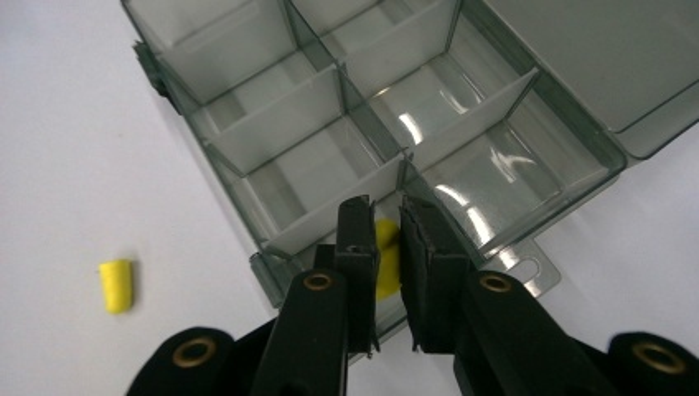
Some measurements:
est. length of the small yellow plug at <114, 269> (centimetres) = 2.3
